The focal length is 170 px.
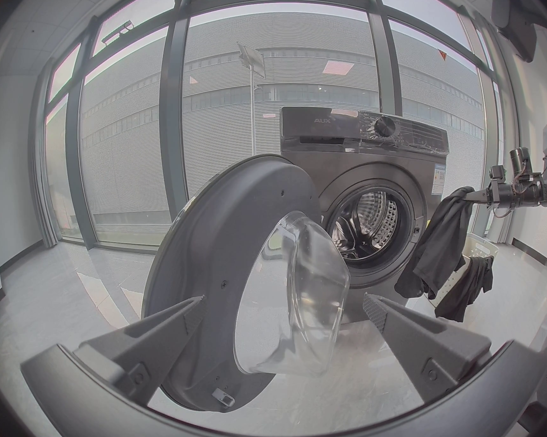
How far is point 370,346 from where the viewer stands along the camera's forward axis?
1.669 feet

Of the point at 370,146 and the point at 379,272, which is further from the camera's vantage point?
the point at 379,272

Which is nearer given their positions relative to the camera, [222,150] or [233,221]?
[233,221]

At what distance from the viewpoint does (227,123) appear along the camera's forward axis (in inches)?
38.79

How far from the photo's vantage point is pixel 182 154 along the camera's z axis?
3.463 ft

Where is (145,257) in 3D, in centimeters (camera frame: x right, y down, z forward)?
(-120.3, 37.1, 131.1)

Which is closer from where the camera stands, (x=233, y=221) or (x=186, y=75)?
(x=233, y=221)

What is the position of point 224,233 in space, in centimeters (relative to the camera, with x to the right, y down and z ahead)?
(-4.0, 1.2, 13.2)

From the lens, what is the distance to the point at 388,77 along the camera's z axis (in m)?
0.707

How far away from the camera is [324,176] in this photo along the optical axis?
431 millimetres

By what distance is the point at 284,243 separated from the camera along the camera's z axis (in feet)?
0.716

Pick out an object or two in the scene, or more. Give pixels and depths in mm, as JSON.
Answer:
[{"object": "washing machine", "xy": [365, 161], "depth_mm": 406}, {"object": "open door", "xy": [231, 275], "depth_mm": 144}]

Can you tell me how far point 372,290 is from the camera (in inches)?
21.90

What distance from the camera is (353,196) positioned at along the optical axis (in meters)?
0.445

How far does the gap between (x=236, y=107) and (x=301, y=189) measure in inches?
39.59

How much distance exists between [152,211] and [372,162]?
4.913 ft

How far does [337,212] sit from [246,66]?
1108 millimetres
